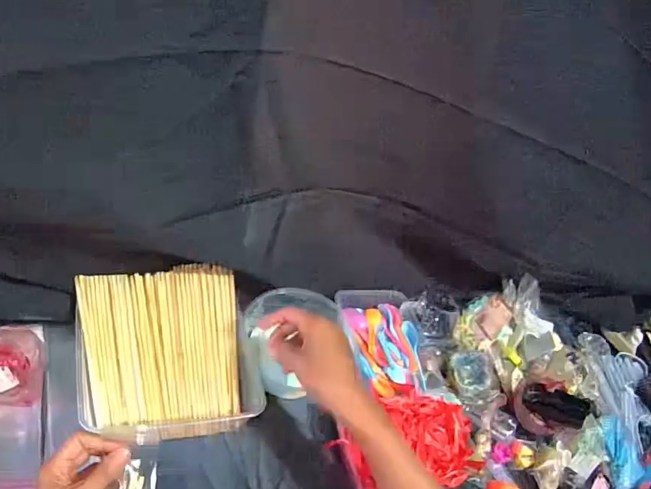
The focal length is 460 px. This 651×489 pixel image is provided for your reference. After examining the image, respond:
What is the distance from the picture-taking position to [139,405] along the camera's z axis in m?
0.449

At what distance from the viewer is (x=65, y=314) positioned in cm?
48.9

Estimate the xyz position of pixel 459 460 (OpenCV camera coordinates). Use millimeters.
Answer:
(172, 237, 488)

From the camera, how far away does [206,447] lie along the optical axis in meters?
0.454

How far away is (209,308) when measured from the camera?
533mm

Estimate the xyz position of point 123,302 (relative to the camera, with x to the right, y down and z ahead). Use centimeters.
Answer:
(-23.2, 6.4, 49.6)

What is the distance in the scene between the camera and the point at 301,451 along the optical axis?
480 millimetres

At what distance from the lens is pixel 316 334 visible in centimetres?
42.3

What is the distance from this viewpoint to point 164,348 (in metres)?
0.493

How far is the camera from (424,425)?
0.503 meters

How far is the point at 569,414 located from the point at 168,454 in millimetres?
579

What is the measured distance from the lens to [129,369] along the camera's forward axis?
46.4cm

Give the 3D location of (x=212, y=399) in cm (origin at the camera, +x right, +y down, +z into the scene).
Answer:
(-12.3, 17.2, 48.4)
